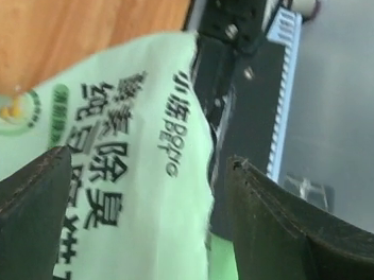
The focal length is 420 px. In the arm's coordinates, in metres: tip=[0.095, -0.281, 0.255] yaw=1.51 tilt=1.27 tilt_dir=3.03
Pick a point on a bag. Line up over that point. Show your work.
Bag: at (120, 126)
Spot straight below the gripper: (121, 200)
Error right in the image ≈ -0.003 m
Error up in the image ≈ 0.042 m
Image right, in the arm's axes = (cos(yaw), sin(yaw)) = (cos(1.51), sin(1.51)) = (0.061, 0.998)
Image up, in the arm's axes = (-sin(yaw), cos(yaw)) = (-0.998, 0.061)
Move = error right × image right + error up × image up = -0.003 × (0.061, 0.998) + 0.042 × (-0.998, 0.061) = (-0.042, 0.000) m
Target = tip + move = (0.095, -0.281) + (-0.042, 0.000) = (0.053, -0.281) m
Length of the move = √((-0.042)² + 0.000²) = 0.042 m
Lined up before moving (within 0.02 m)? 0.042 ≥ 0.02, so no
